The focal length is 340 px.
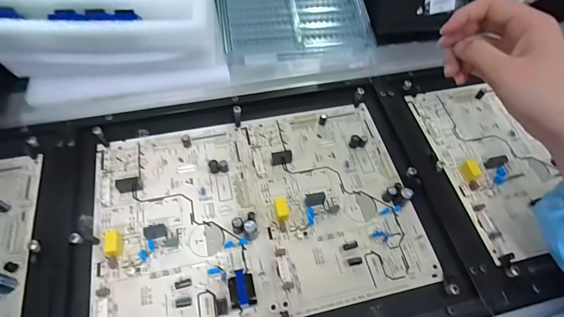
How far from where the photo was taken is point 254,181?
33.5cm

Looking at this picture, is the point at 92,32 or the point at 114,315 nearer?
the point at 114,315

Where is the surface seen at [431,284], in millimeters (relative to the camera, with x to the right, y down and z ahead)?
(128, 108, 292)

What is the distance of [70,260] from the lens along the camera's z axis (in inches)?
11.01

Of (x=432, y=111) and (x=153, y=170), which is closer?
(x=153, y=170)

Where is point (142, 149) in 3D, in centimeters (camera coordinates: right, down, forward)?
(-14.1, -0.9, 34.5)

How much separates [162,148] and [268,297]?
179mm

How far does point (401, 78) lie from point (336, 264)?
231mm

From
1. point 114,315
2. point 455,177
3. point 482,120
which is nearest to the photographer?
point 114,315

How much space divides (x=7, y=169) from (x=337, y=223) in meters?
0.319

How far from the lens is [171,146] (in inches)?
13.72

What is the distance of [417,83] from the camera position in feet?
1.292

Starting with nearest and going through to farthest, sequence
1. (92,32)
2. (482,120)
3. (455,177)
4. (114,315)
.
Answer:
1. (114,315)
2. (92,32)
3. (455,177)
4. (482,120)

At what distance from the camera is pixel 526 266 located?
0.997 ft

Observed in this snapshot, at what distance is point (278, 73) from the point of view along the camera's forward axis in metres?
0.399

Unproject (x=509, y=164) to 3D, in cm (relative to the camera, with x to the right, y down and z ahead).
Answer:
(24.0, 0.6, 36.0)

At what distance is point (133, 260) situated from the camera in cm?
28.9

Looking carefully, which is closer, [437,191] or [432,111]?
[437,191]

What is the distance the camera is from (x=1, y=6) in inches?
12.00

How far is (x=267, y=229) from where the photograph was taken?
1.018 ft

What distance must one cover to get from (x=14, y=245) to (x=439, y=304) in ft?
1.172

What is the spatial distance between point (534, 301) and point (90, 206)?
1.280 ft

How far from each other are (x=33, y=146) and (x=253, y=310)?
26.4 cm
